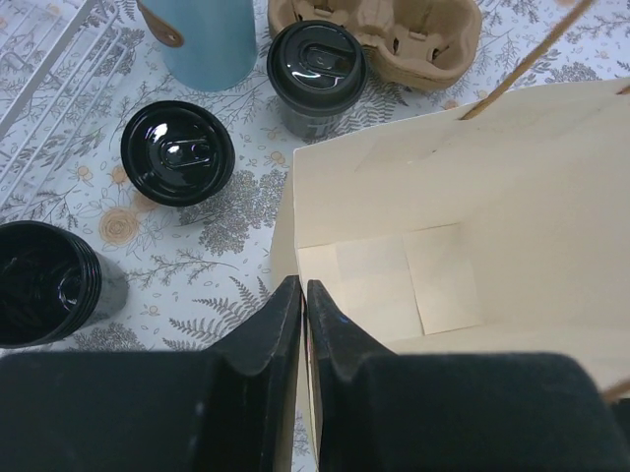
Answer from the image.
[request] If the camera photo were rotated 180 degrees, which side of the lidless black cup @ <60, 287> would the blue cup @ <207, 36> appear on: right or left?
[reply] Left.
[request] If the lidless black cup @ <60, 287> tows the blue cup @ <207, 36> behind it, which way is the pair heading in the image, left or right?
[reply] Left.
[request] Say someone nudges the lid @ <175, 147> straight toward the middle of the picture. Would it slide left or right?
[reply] Right.
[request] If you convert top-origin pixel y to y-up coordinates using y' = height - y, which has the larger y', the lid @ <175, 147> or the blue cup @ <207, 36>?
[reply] The blue cup.
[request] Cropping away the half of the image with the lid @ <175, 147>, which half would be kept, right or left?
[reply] Right.
